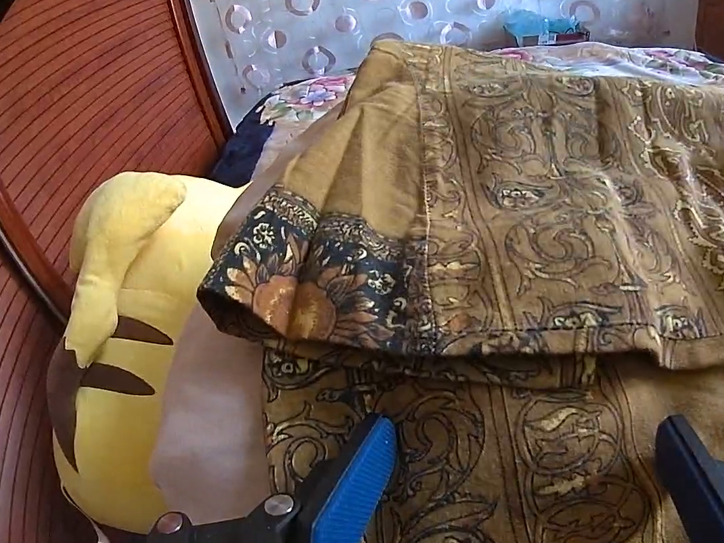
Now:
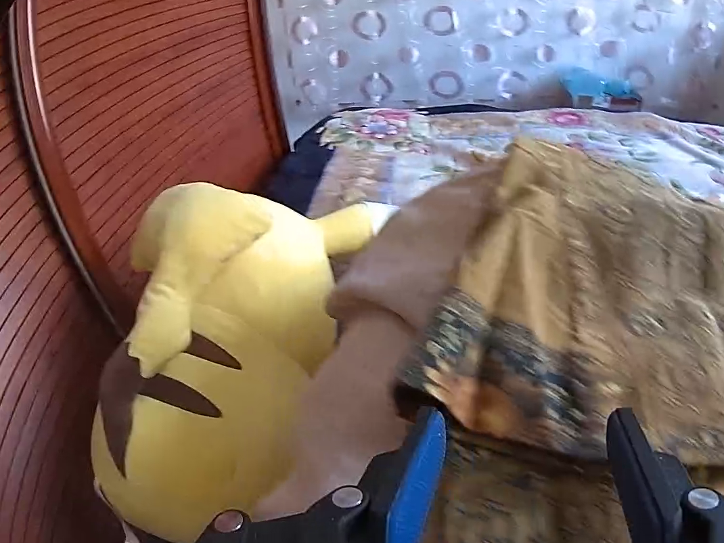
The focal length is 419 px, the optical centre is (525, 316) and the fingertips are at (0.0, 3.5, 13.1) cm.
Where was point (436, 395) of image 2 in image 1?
[236, 296]
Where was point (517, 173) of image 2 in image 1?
[374, 73]
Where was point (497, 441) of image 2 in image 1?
[312, 346]
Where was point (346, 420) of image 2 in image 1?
[194, 348]
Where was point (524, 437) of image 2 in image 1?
[333, 336]
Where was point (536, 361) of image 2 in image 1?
[363, 250]
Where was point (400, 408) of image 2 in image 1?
[213, 319]
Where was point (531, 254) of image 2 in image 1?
[375, 144]
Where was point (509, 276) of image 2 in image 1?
[344, 167]
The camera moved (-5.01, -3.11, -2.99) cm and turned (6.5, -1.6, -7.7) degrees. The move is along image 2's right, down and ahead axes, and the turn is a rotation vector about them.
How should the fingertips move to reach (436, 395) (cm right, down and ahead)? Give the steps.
In image 1: (236, 296)
Lens distortion: too large to triangulate
Depth by eye ≈ 13.3 cm
Right of the camera = (x - centre x) · depth / focal length = (436 - 525) · 13.3 / 419 = -2.8 cm
Down from the camera = (y - centre y) · depth / focal length = (395 - 316) · 13.3 / 419 = 2.5 cm
Offset = (right, down, depth) - fingertips = (-2.8, 2.5, 13.3) - (0.0, 3.5, 13.1) = (-2.8, -1.0, 0.2) cm
Is that point where the fingertips would close? maybe
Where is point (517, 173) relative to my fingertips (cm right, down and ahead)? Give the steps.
In image 1: (374, 73)
Lens distortion: too large to triangulate
Depth by eye ≈ 23.6 cm
Right of the camera ≈ -0.4 cm
Down from the camera ≈ -8.4 cm
Offset = (right, down, depth) - fingertips = (-0.4, -8.4, 23.6) - (0.0, 3.5, 13.1) = (-0.4, -11.9, 10.5) cm
Is that point where the fingertips would close? no
